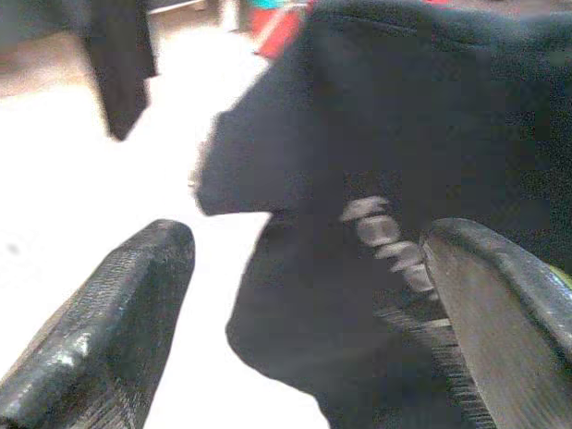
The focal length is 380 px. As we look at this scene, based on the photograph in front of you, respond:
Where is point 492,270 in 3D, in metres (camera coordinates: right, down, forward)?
(0.040, 0.011, 0.072)

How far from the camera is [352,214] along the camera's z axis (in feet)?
0.718

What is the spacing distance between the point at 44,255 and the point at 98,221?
145mm

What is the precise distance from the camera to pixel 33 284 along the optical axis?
876 millimetres

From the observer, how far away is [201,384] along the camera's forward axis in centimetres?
78.4

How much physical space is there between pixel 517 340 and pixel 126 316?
2.65 inches

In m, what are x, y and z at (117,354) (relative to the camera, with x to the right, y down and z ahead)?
(-0.027, 0.023, 0.061)

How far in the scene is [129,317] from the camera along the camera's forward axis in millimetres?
64

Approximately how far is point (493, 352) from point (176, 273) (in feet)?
0.221

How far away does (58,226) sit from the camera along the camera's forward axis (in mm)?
967

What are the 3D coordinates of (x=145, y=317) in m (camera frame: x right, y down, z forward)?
(-0.026, 0.019, 0.070)

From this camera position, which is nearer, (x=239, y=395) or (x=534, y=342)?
(x=534, y=342)

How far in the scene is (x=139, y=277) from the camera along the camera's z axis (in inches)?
2.69

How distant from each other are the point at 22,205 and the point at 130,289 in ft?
3.762

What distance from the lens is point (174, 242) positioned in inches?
3.38

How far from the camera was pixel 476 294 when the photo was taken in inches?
3.07

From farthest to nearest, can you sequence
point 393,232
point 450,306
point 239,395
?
1. point 239,395
2. point 393,232
3. point 450,306

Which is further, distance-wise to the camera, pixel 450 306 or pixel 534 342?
pixel 450 306

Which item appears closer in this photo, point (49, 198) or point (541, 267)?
point (541, 267)

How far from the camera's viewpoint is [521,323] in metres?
0.064

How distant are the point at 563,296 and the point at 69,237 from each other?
1072 millimetres

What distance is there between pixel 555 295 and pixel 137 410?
0.076m

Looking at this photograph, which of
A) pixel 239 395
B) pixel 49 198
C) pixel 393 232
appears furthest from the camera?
pixel 49 198
